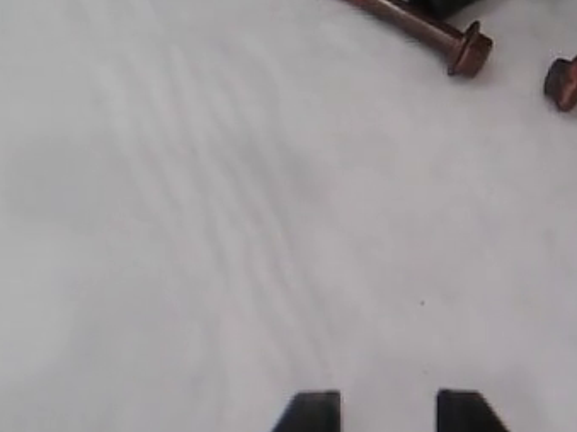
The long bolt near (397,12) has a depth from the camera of 285mm.
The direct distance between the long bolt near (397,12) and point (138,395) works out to 150mm.
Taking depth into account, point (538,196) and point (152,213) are 124mm apart.
